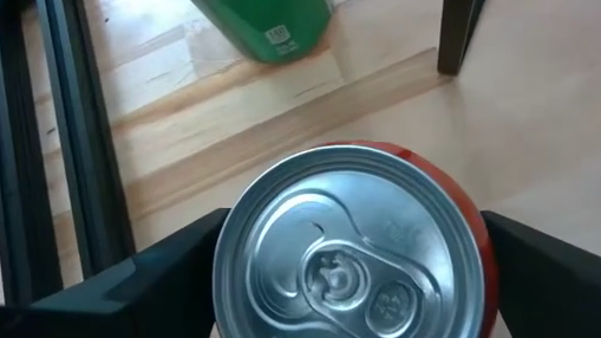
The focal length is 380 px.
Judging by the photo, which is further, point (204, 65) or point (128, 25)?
point (128, 25)

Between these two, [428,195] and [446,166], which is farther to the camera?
[446,166]

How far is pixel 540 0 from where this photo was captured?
7.27 inches

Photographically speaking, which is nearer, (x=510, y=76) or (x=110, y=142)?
(x=510, y=76)

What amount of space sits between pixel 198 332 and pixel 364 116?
0.470 feet

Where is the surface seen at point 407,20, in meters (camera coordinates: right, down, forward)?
(0.058, -0.080, 0.202)

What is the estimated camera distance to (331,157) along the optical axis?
0.275 feet

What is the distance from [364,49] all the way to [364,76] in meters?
0.016

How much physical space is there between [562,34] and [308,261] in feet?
0.598

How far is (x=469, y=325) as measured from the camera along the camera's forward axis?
0.071 meters

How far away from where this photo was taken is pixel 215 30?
23.7cm

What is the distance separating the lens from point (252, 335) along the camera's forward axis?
82 mm

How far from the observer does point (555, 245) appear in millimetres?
80

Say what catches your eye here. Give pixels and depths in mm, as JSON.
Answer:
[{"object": "Fanta can", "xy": [351, 268], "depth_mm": 79}]

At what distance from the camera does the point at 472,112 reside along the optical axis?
18.6 cm

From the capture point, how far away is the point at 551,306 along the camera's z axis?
0.074 m

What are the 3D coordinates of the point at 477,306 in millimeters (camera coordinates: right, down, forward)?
(34, 26, 71)

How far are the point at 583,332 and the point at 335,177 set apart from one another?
0.176 feet
